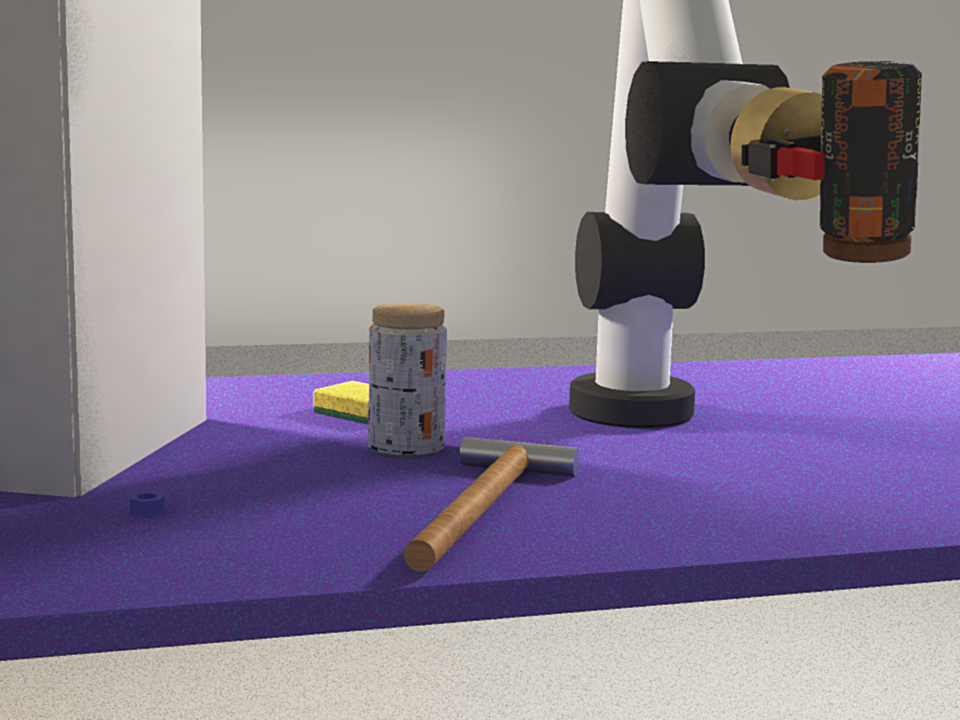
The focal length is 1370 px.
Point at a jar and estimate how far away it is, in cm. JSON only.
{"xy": [870, 160], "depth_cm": 95.2}
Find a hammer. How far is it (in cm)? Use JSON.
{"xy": [485, 490], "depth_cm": 115.5}
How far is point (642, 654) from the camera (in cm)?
282.8
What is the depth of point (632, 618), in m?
3.020
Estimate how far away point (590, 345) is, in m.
6.226
